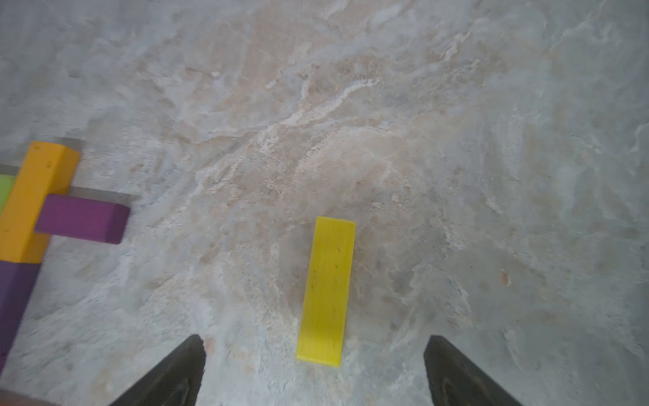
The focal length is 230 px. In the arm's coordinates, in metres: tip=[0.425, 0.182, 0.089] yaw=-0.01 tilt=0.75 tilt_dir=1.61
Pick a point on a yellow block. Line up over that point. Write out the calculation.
Yellow block: at (327, 291)
Going straight down, the gripper lands at: (320, 323)
Offset right in the picture ≈ 0.004 m
Offset up in the picture ≈ 0.019 m
Picture right, in the arm's axes = (cos(yaw), sin(yaw)) = (cos(-0.01), sin(-0.01)) = (1.000, -0.010)
Picture up, in the arm's axes = (-sin(yaw), cos(yaw)) = (0.010, 1.000)
Move = offset right · picture right + offset up · picture up = 0.004 · (1.000, -0.010) + 0.019 · (0.010, 1.000) = (0.004, 0.019) m
New position = tip + move = (0.425, 0.182) + (0.004, 0.019) = (0.429, 0.201) m
Distance to move = √(0.004² + 0.019²) = 0.019 m
Lined up to begin with (within 0.02 m)? 0.019 < 0.02, so yes
